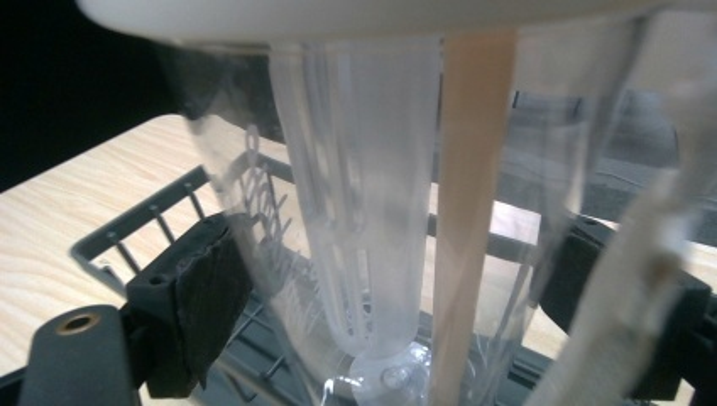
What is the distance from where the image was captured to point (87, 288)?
0.265m

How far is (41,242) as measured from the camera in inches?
12.06

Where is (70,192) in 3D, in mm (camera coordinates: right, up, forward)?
(-286, 11, 362)

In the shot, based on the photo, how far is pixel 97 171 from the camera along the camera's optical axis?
0.389 meters

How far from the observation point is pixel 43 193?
363 millimetres

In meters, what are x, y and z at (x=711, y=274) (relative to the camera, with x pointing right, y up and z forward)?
(0.233, -0.048, 0.242)

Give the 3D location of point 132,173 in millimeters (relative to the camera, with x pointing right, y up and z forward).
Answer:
(-235, 31, 381)

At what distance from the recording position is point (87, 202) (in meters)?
0.347

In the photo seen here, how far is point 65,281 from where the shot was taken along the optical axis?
10.71 inches

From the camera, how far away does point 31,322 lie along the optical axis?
246 mm

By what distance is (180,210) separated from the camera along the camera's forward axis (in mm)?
328

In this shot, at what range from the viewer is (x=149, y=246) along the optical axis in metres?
0.296
